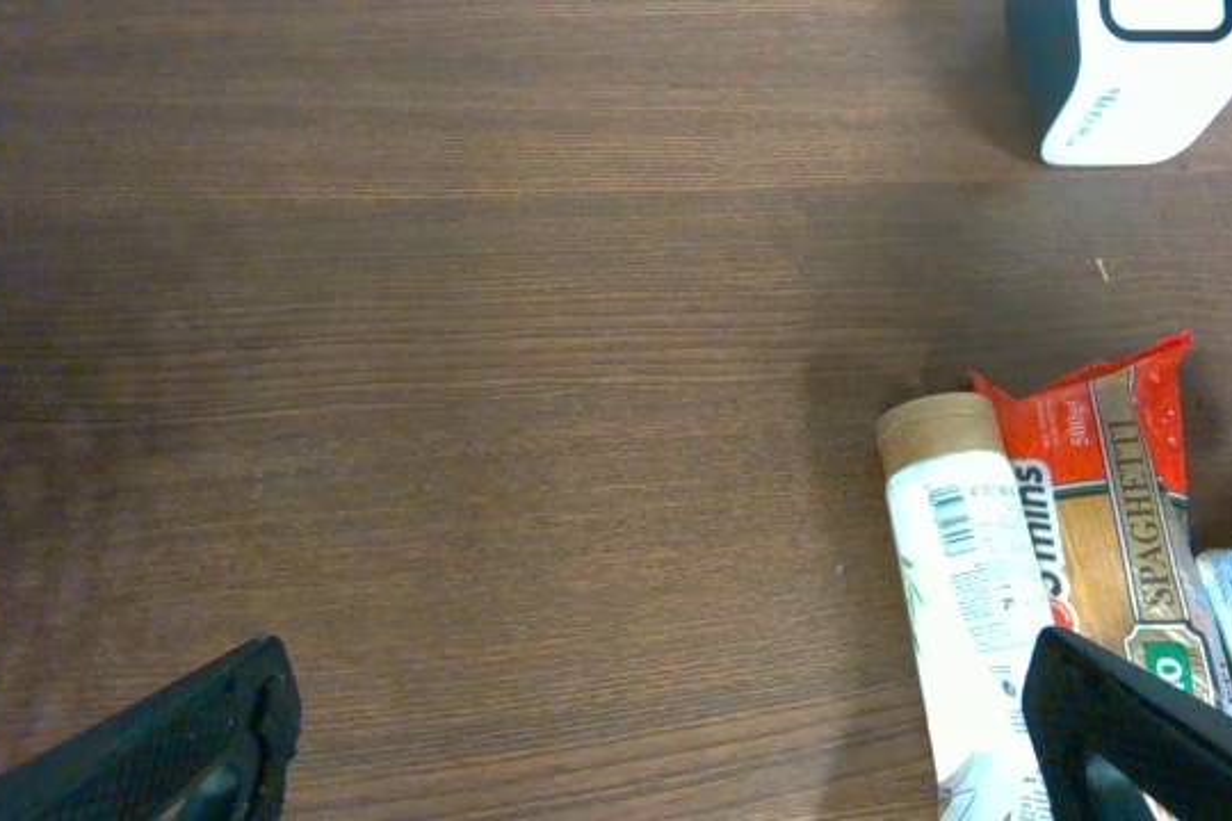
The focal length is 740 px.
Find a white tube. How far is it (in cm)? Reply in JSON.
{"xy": [979, 616], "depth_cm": 27.0}
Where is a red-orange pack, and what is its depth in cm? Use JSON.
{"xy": [1091, 432], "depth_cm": 29.3}
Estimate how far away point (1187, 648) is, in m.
0.257
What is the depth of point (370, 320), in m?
0.334
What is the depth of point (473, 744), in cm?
27.6
